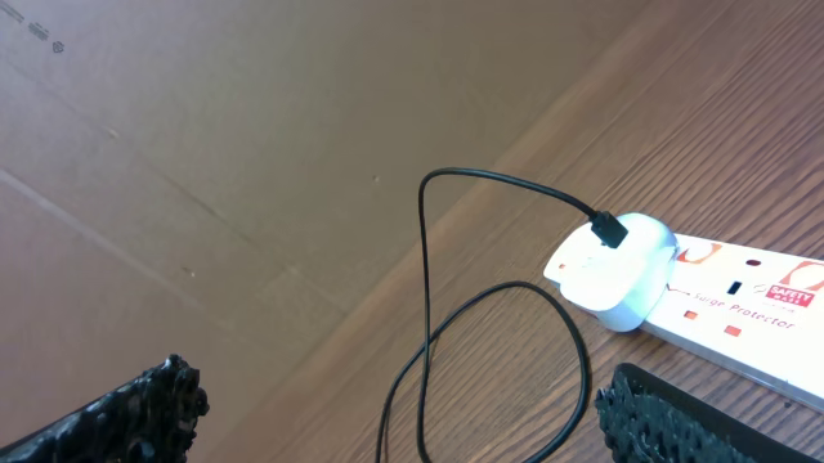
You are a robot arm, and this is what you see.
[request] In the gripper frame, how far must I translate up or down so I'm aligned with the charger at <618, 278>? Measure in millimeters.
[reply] 56 millimeters down.
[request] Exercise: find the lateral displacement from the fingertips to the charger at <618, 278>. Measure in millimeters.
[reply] 122 millimeters to the right.
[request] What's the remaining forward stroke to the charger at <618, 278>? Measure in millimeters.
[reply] Approx. 138 millimeters.
